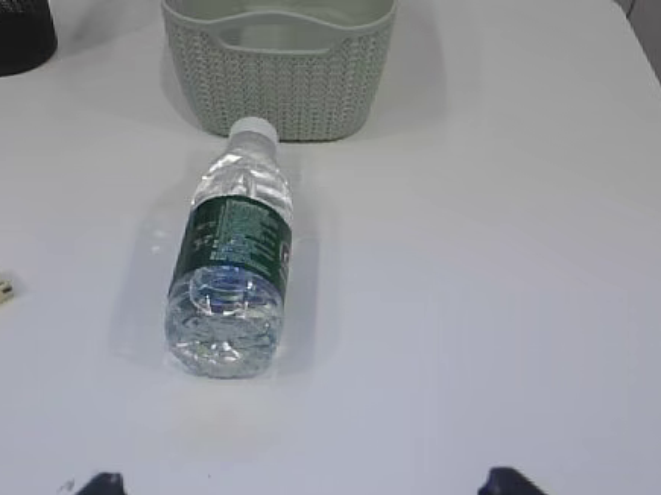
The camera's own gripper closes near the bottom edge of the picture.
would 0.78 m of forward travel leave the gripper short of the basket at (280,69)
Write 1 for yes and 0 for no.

0

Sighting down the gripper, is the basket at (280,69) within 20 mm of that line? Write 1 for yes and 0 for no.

0

